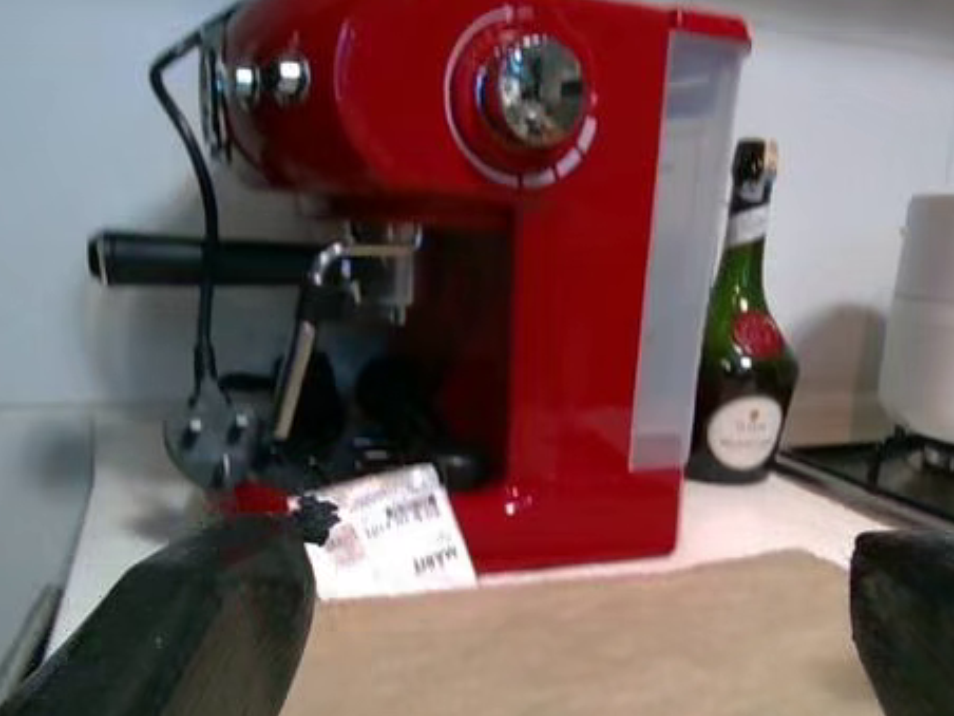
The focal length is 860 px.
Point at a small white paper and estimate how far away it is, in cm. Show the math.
Position in the image: (395, 541)
Endpoints: (374, 476), (398, 594)
Size in pixels = sqrt((398 - 374)^2 + (594 - 476)^2) = 120 px
Actual size ≈ 5.5 cm
Distance from the camera = focal length * actual size / size in pixels = 860 * 5.5 / 120 = 39.4 cm
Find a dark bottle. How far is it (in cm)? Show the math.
Position in the image: (748, 366)
Endpoints: (734, 483), (776, 149)
Size in pixels = sqrt((776 - 734)^2 + (483 - 149)^2) = 337 px
Actual size ≈ 22.8 cm
Distance from the camera = focal length * actual size / size in pixels = 860 * 22.8 / 337 = 58.2 cm
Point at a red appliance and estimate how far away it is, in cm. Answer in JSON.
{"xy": [537, 129], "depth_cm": 36.0}
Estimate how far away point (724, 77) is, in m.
0.411
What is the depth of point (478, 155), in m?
0.367
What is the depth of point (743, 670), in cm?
34.6
